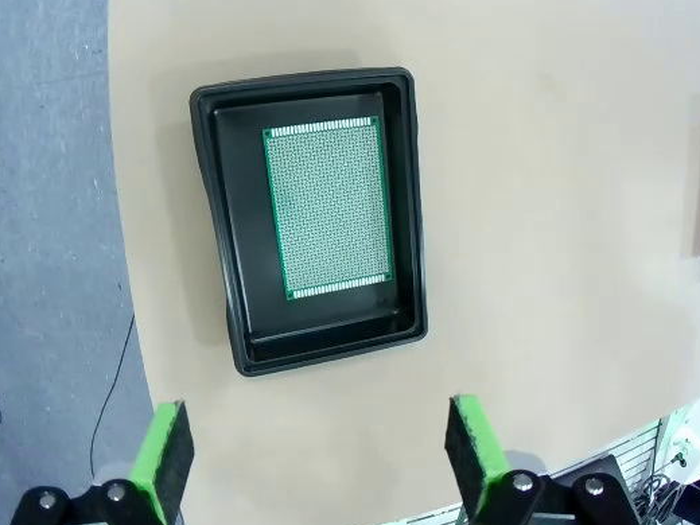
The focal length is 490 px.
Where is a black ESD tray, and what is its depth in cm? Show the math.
Position in the image: (279, 333)
Edges: (216, 232), (419, 205)
Apparent size = sqrt((419 - 216)^2 + (232 - 205)^2) = 205 px
Physical size ≈ 13.2 cm
Distance from the camera = focal length * physical size / apparent size = 490 * 13.2 / 205 = 31.6 cm
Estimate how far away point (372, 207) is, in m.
0.337
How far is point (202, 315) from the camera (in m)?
0.332
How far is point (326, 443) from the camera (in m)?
0.386
